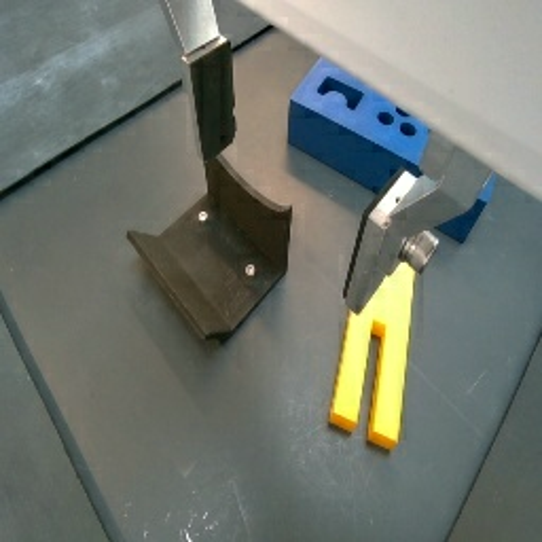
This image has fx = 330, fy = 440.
As seen in the photo, which lies farther from the camera: the surface at (121, 483) or the surface at (70, 291)? the surface at (70, 291)
Looking at this photo, is the fixture at (212, 265) farther from the camera than the board at (339, 153)? no
closer to camera: the surface at (329, 259) or the surface at (210, 43)? the surface at (210, 43)
What's the camera depth reading for the surface at (85, 227)? 36.9 centimetres
In this picture, how far from the camera is the surface at (145, 316)? 32.2 centimetres
Estimate the distance from the camera to the surface at (248, 100). 47.1 centimetres
distance from the fixture at (212, 265) to the board at (339, 153)? 18.3 centimetres
How far do you reckon the surface at (145, 316) is from the surface at (210, 43)? 23.1 centimetres
